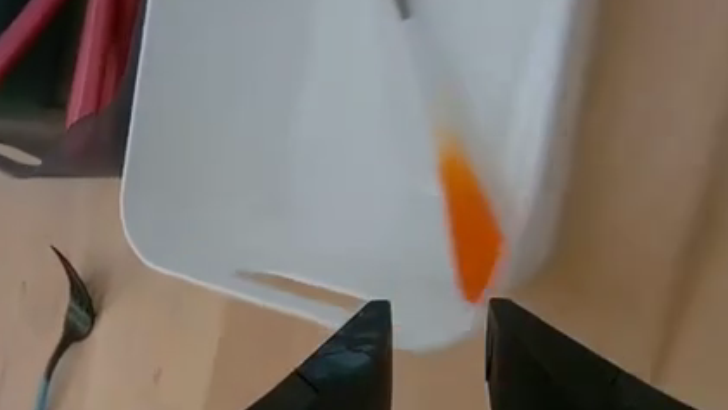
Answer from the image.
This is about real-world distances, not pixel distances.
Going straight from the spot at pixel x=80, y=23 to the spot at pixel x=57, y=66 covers 1.5 in.
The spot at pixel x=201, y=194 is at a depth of 8.4 in.
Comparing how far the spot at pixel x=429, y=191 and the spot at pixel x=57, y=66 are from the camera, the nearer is the spot at pixel x=429, y=191.
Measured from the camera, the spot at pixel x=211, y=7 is 8.0 in away.
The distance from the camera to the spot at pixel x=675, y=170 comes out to 7.3 in.
